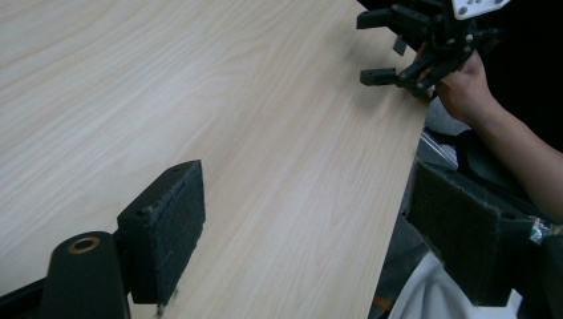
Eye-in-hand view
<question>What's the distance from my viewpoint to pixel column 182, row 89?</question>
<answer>27.8 cm.</answer>
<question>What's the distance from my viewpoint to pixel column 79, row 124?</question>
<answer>22.8 cm.</answer>
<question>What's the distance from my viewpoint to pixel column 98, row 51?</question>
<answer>25.7 cm.</answer>
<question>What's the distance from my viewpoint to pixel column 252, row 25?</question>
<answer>34.9 cm.</answer>
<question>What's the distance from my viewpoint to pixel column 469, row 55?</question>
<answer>33.1 cm.</answer>
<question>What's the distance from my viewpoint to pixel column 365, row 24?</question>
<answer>37.3 cm.</answer>
